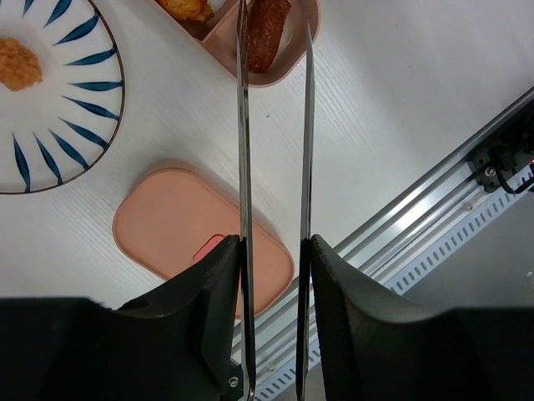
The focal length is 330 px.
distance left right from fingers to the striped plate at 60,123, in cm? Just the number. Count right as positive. -19
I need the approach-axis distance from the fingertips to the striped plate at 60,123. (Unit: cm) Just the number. 16
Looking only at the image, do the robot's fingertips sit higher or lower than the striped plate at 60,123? lower
